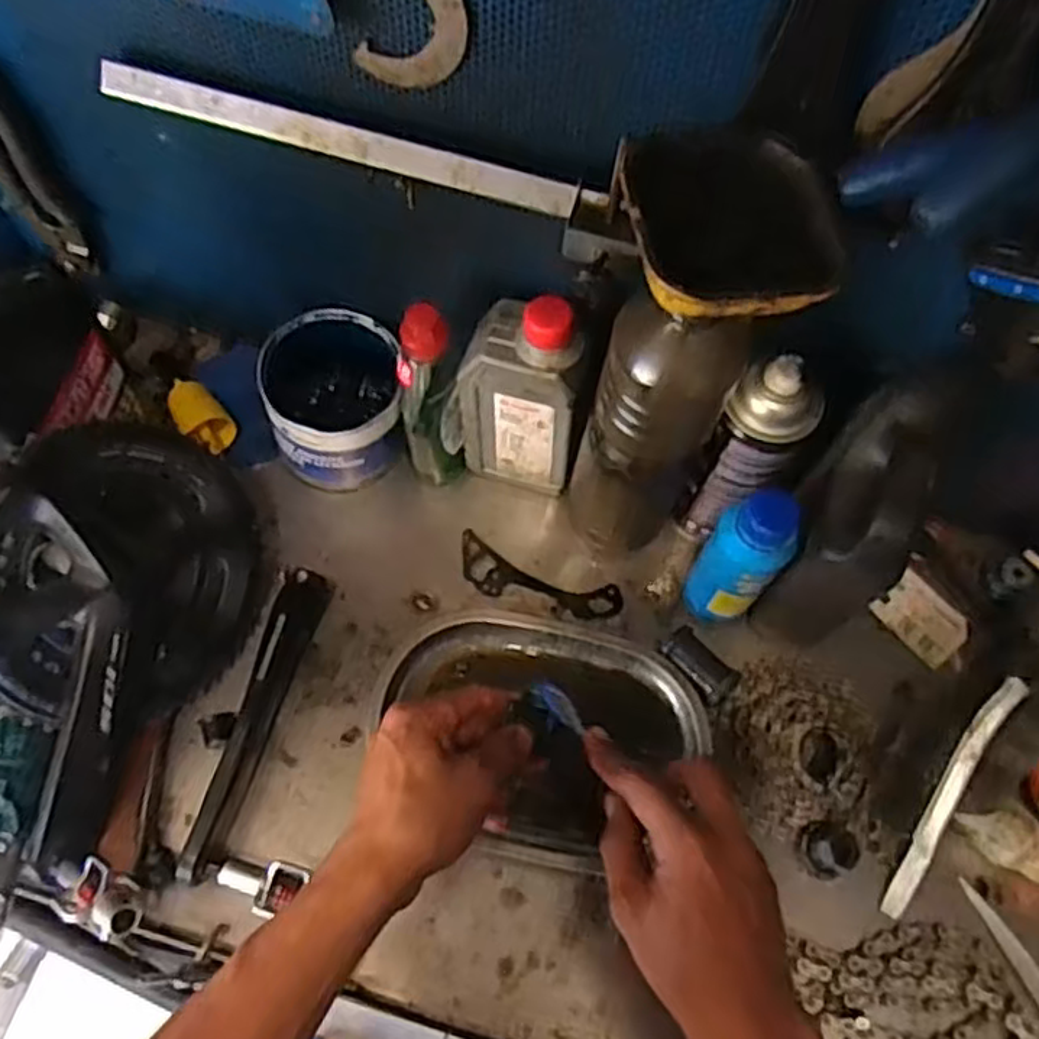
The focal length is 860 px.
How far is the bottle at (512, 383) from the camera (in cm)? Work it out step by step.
Endpoints: (546, 294), (518, 486)
Actual size ~ 13.5 cm
Size in the image = sqrt((546 - 518)**2 + (486 - 294)**2) = 194 px
Distance = focal length * actual size / size in the image = 860 * 13.5 / 194 = 59.8 cm
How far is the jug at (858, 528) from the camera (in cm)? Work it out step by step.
Endpoints: (913, 379), (804, 644)
Actual size ~ 18.6 cm
Size in the image = sqrt((913 - 804)**2 + (644 - 379)**2) = 287 px
Distance = focal length * actual size / size in the image = 860 * 18.6 / 287 = 55.7 cm
